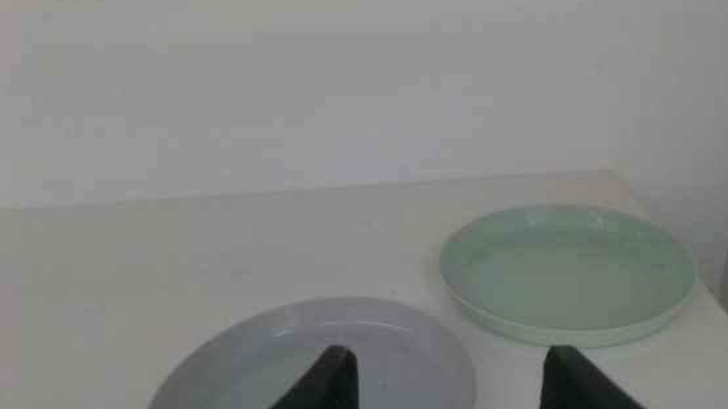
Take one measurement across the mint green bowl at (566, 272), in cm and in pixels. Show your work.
Real size ≈ 18.2 cm
Edges: (440, 267), (697, 284)
Apparent size = √((697 - 440)² + (284 - 267)²) = 258 px
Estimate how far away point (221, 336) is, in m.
0.392
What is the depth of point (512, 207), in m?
0.572
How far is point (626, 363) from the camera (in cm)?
36.3
